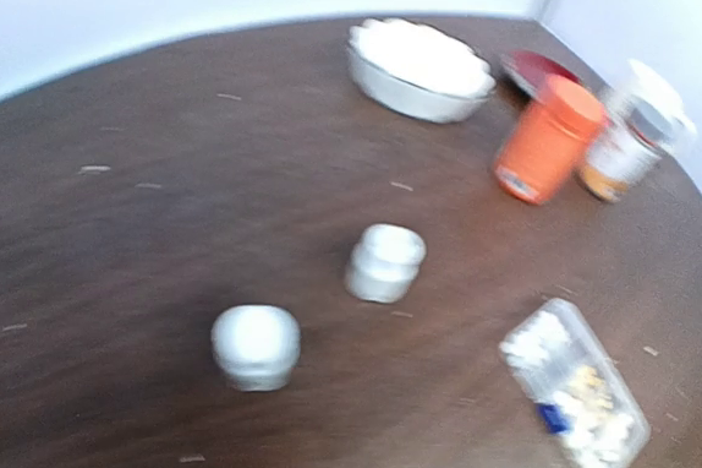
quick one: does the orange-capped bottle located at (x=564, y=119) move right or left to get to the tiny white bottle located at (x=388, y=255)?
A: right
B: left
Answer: B: left
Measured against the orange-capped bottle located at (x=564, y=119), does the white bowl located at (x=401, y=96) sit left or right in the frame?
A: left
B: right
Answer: A: left
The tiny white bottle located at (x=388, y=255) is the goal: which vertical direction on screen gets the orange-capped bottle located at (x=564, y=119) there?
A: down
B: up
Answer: A: down
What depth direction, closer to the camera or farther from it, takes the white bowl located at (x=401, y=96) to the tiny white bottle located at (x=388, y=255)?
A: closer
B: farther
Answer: A: closer
